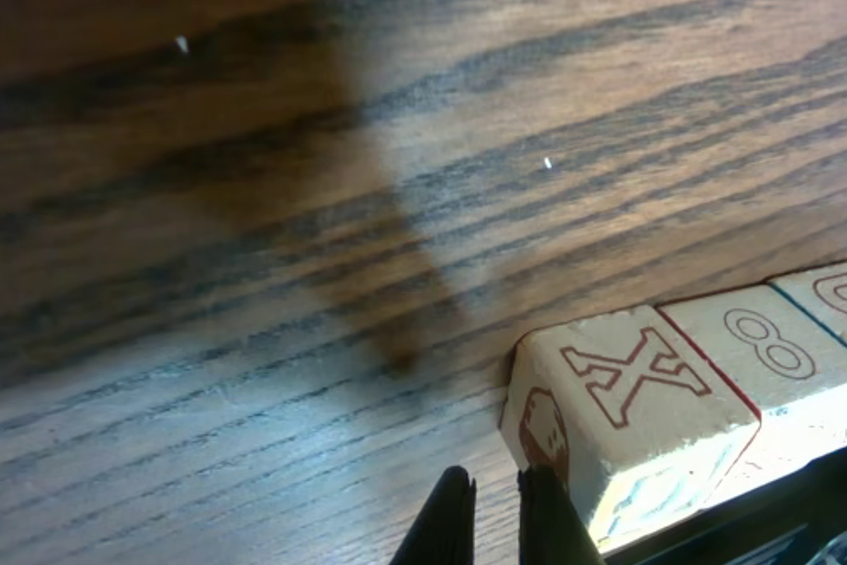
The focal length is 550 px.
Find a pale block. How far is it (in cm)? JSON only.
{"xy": [656, 433], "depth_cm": 8.4}
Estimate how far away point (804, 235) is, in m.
0.11
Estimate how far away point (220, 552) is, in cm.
10.3
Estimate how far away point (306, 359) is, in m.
0.08
